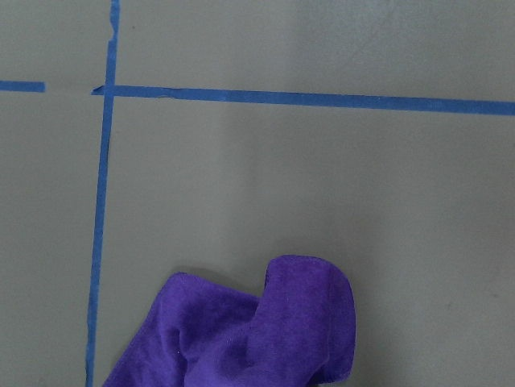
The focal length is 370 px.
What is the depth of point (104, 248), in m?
0.350
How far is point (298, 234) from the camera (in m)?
0.308
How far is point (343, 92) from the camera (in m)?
0.295
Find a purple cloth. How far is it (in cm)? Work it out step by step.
Pixel: (206, 334)
Endpoints: (145, 321), (355, 321)
Size in pixels = 355 - 145 = 210 px
Physical size ≈ 18.3 cm
Depth = focal length · physical size / size in pixels = 370 · 18.3 / 210 = 32.2 cm
